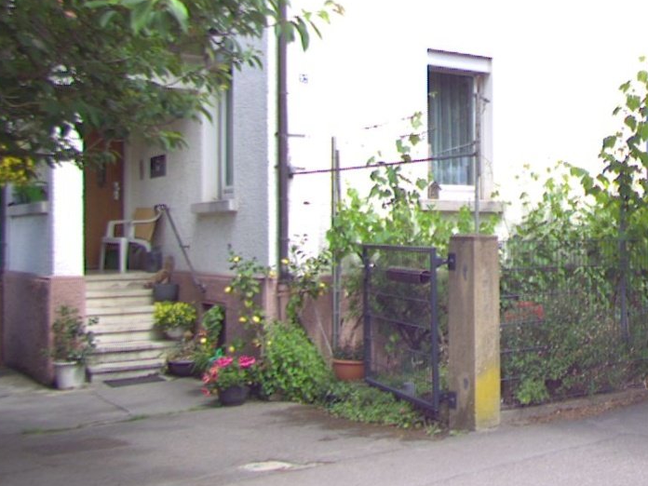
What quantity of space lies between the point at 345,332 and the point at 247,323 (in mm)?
1389

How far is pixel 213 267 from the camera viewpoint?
11.3m

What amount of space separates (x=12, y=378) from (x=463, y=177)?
19.0 ft

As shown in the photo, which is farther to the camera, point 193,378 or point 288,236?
point 193,378

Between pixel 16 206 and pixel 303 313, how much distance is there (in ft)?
14.8

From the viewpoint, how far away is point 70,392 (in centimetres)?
1035

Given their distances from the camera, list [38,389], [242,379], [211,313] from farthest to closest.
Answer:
[211,313] > [38,389] > [242,379]

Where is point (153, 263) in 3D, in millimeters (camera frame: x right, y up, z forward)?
(-2092, -250, 12463)

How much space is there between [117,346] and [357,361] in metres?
2.86

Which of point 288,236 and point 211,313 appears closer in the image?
point 288,236

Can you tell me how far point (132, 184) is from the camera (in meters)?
13.9

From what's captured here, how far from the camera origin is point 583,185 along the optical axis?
1177cm

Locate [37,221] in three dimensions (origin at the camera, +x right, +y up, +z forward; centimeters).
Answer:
(-326, 25, 1174)

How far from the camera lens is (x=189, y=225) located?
11999 millimetres

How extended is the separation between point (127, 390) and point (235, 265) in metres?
1.74

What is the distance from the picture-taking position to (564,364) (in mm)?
7004

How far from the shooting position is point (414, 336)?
8.86 m

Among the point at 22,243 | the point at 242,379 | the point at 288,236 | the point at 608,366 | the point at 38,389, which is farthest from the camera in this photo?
the point at 22,243

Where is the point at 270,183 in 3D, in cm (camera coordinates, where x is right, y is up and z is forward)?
(-52, 60, 985)

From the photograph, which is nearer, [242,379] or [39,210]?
[242,379]

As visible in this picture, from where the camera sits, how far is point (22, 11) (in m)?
4.57

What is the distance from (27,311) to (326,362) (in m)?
4.30

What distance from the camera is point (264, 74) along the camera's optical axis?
9.93m
